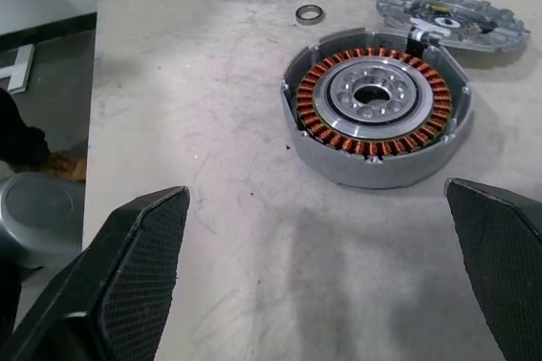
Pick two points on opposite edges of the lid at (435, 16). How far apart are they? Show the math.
True size ≈ 9.2 cm
Edge pixels: (377, 8), (529, 30)
Size in the image = √((529 − 377)² + (30 − 8)²) = 154 px
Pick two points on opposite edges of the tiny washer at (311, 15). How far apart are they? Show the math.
True size ≈ 2.1 cm
Edge pixels: (295, 15), (324, 15)
Size in the image = 324 − 295 = 29 px
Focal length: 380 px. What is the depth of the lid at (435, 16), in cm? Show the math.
Depth = focal length × true size ÷ size in the image = 380 × 9.2 ÷ 154 = 22.7 cm
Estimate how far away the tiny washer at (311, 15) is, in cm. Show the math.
Depth = focal length × true size ÷ size in the image = 380 × 2.1 ÷ 29 = 27.5 cm
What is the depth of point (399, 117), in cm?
17.9
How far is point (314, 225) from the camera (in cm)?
17.7
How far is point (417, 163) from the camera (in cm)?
16.6
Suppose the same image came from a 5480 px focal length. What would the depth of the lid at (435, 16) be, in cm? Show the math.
Depth = focal length × true size ÷ size in the image = 5480 × 9.2 ÷ 154 = 327.4 cm
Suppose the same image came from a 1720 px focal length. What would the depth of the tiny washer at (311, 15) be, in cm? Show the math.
Depth = focal length × true size ÷ size in the image = 1720 × 2.1 ÷ 29 = 124.6 cm
